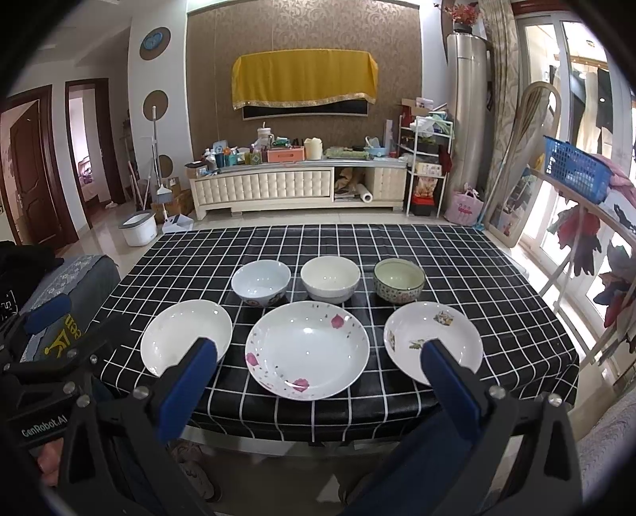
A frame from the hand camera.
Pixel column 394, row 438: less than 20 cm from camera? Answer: No.
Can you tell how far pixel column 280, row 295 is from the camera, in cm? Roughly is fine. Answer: ~43 cm.
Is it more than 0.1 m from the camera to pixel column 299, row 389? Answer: Yes.
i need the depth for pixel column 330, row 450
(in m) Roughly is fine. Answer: ~0.50 m.
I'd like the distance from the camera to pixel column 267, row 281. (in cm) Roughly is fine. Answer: ~47 cm.
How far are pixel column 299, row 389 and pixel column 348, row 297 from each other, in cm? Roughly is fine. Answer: ~19 cm.
